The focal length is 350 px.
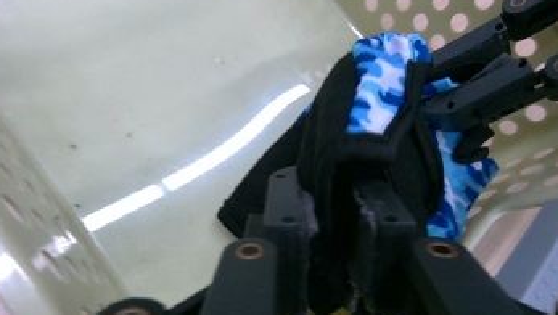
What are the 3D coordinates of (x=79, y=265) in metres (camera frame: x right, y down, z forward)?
(-0.055, 0.030, 0.098)

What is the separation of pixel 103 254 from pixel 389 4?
0.19 m

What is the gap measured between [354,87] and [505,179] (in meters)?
0.11

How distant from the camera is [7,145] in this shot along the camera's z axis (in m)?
0.13

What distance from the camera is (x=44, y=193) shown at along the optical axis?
0.434ft

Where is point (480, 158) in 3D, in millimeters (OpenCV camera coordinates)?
(81, 0, 137)

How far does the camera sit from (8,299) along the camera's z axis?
6.4 centimetres

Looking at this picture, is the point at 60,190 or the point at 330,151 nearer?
the point at 330,151

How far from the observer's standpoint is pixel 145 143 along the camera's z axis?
0.16 metres

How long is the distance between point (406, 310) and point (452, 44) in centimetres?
11.8

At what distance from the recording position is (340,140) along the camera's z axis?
0.09m

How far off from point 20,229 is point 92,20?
13.3 cm

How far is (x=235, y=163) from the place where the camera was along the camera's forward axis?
6.73 inches

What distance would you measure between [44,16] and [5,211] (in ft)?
0.43

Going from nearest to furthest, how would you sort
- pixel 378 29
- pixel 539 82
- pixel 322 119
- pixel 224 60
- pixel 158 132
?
pixel 322 119 → pixel 539 82 → pixel 158 132 → pixel 224 60 → pixel 378 29

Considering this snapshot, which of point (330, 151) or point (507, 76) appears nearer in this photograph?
point (330, 151)

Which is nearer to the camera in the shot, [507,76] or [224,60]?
[507,76]

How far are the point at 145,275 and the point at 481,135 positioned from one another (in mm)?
146

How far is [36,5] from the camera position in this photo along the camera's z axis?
17.0 centimetres

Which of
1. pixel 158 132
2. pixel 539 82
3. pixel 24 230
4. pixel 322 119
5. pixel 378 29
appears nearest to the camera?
pixel 24 230

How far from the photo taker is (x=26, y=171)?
0.13 m

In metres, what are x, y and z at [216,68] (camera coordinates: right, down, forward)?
(-0.033, -0.047, 0.187)

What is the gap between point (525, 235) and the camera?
0.12 m
